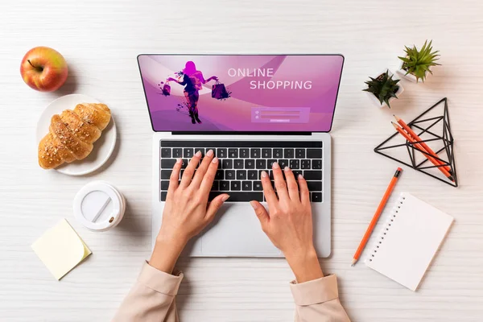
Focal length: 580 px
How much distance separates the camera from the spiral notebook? Around 98.7cm.
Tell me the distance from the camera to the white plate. About 100.2cm.
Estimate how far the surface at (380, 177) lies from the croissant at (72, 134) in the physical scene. It's about 52.4cm.
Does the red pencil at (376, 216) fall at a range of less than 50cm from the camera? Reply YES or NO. NO
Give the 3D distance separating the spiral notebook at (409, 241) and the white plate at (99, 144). Straight line: 55.4cm.
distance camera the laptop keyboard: Depth: 98.6cm.
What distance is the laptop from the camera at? Approximately 99.2cm.
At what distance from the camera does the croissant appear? 95.7cm from the camera.
